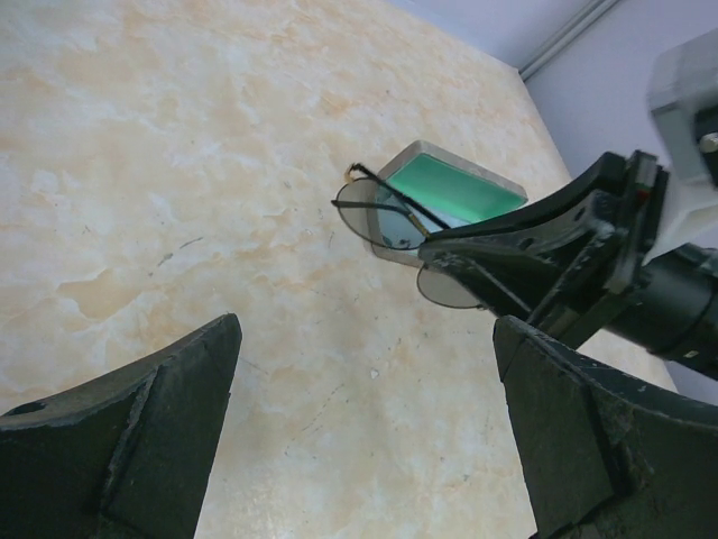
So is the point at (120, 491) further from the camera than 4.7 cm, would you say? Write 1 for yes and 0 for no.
1
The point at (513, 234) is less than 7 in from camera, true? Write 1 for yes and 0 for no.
0
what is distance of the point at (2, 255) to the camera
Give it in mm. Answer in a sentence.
The point at (2, 255) has a depth from the camera of 236 mm.
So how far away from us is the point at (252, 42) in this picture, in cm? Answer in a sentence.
From the viewpoint of this photo, the point at (252, 42) is 43.5 cm away.
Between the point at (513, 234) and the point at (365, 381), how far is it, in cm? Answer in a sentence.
The direct distance between the point at (365, 381) and the point at (513, 234) works out to 17.3 cm.
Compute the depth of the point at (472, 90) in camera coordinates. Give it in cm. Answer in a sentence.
In camera coordinates, the point at (472, 90) has a depth of 71.1 cm.
